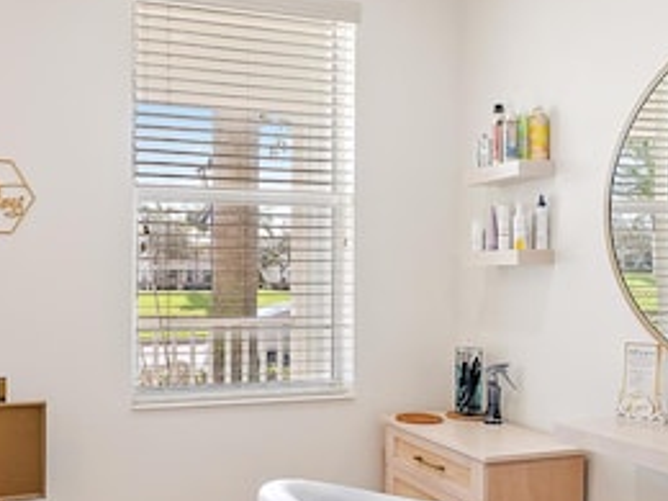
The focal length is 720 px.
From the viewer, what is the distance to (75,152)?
101 inches

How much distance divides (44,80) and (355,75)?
4.10 feet

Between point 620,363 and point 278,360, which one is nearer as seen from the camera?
point 620,363

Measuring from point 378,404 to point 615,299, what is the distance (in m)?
1.03

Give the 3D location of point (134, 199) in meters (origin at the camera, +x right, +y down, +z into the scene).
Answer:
(-0.77, -0.19, 2.68)

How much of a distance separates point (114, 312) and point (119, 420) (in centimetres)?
41

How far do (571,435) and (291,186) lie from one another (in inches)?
55.9

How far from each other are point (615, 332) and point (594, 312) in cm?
11

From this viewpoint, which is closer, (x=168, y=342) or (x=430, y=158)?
(x=168, y=342)

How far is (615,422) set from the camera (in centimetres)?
231

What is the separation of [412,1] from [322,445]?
1.91 meters

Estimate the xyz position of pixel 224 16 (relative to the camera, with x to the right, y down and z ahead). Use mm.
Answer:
(-454, -914, 2889)

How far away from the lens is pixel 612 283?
2.52 m

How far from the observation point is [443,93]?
3.28 metres

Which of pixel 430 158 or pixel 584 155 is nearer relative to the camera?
pixel 584 155

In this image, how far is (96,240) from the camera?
8.49 ft

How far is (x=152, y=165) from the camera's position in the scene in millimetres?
2731

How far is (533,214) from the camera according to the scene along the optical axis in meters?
2.85

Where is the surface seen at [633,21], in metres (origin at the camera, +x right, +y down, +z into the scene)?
(0.91, -0.71, 2.52)

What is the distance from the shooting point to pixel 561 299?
273cm

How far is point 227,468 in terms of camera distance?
9.11 feet
